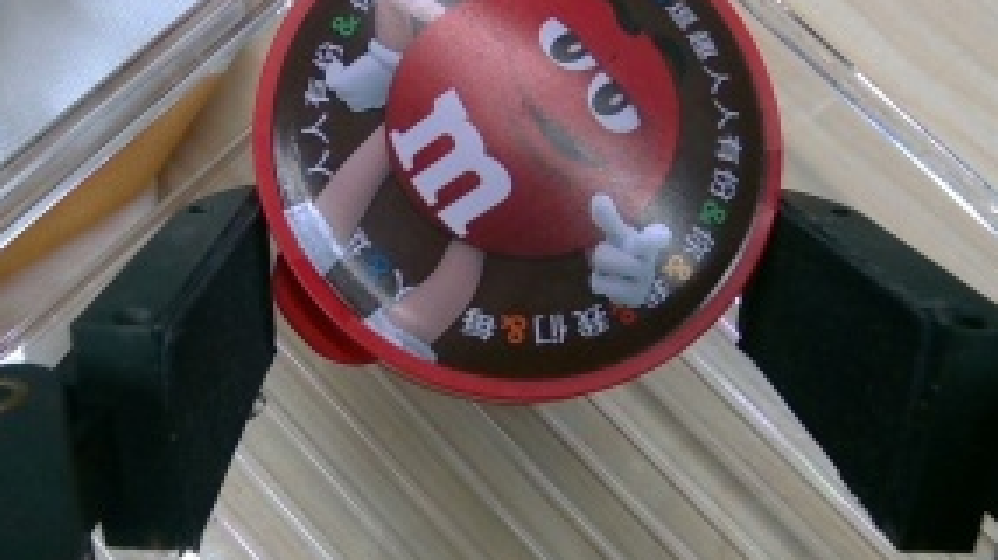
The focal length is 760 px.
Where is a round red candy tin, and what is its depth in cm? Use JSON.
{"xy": [520, 127], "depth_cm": 7.6}
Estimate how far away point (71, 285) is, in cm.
15.5
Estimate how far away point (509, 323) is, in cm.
7.3
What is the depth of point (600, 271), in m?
0.07
